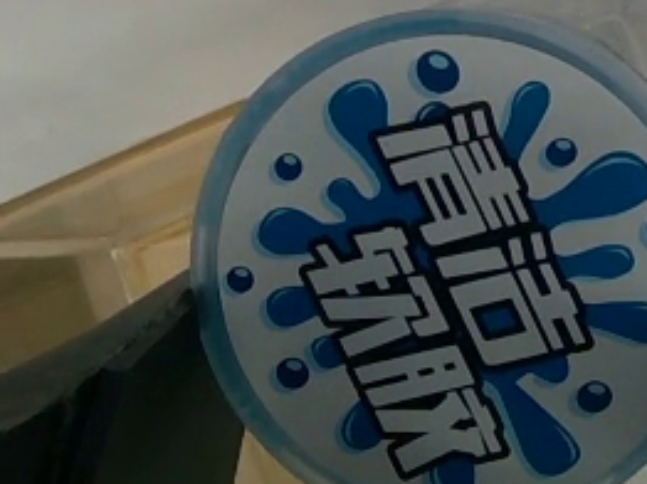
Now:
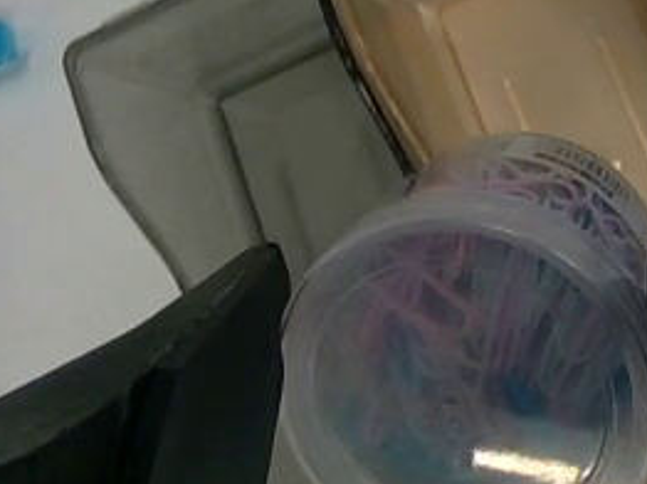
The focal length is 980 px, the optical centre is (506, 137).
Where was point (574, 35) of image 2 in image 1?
hidden
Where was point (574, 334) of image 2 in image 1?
out of view
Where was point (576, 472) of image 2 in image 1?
out of view
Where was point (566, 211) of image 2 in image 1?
out of view
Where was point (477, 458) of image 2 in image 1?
out of view
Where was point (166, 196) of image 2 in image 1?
out of view
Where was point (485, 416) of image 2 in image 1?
out of view
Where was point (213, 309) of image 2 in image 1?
on the gripper
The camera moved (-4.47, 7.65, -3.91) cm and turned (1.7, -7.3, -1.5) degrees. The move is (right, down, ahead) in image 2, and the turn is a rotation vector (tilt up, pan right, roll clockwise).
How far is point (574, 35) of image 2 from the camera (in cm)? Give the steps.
Same point in image 1: hidden, so can't triangulate
Estimated depth ≈ 30.4 cm
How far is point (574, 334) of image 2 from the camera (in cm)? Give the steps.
Same point in image 1: out of view, so can't triangulate
Estimated depth ≈ 15.0 cm
